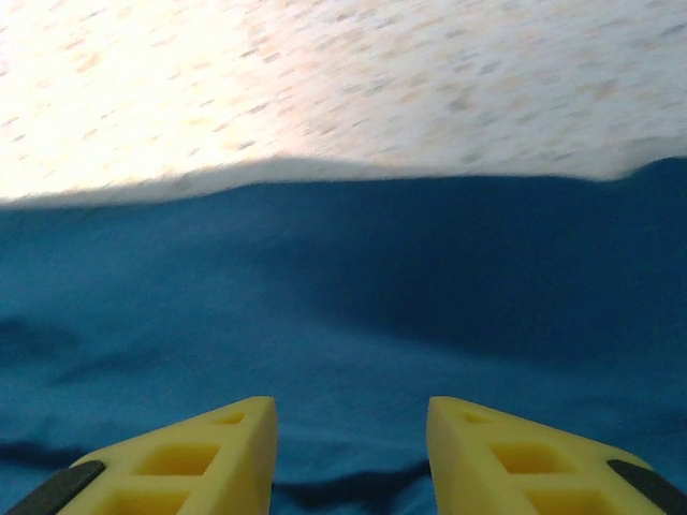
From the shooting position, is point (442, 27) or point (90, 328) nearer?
point (442, 27)

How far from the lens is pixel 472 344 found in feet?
0.433

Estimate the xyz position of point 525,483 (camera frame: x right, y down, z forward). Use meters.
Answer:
(0.025, 0.031, 0.058)

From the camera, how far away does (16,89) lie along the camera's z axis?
6.50 inches

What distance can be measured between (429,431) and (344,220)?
0.232ft

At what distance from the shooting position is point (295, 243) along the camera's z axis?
0.140 metres

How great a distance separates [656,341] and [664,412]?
0.070 feet

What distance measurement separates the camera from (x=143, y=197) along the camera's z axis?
15.7 cm

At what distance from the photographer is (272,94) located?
0.145 meters

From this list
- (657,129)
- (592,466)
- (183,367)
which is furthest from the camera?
(183,367)

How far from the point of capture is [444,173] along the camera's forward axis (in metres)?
0.136

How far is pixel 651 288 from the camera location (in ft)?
0.393

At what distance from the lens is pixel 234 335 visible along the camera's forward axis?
147mm

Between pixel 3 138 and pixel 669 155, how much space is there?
0.783ft

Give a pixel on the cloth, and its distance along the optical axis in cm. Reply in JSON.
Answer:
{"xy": [344, 322], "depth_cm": 13.9}

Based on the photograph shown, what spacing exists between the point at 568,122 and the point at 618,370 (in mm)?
76

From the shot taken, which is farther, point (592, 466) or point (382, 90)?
point (382, 90)

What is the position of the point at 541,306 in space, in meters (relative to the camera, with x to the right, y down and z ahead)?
(0.060, 0.014, 0.127)
